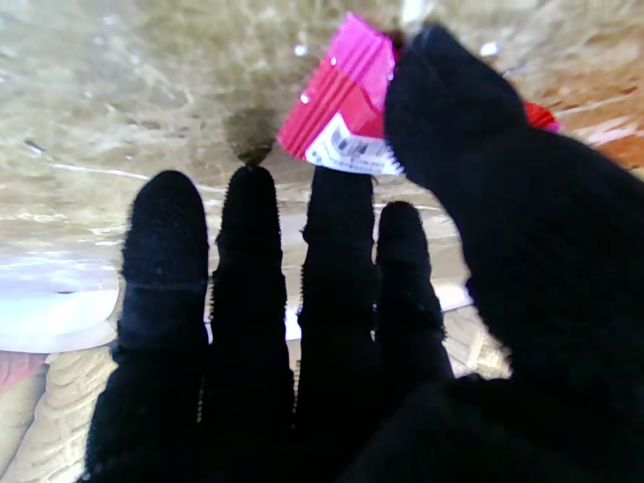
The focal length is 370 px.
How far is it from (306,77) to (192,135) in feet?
0.133

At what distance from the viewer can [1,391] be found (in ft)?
1.401

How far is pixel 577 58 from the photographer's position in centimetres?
8.5

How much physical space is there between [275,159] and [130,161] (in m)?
0.047

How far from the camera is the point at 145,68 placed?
0.075 meters

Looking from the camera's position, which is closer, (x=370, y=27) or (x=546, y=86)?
(x=370, y=27)

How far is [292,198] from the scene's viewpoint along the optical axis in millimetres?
167

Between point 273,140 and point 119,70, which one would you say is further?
point 273,140

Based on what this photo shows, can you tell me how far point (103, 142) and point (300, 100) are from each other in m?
0.060

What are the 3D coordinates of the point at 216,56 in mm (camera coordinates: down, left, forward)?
(-38, 22, 74)

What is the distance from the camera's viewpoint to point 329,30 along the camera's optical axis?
0.069 m

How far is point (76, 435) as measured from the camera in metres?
0.406

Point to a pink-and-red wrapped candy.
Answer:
[343, 111]

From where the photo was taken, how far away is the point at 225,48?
2.82 inches

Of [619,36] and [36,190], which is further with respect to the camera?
[36,190]

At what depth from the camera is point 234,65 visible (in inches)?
3.03

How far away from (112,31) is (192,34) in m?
0.014

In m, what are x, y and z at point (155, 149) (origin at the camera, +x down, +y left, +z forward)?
(-0.028, 0.051, 0.110)
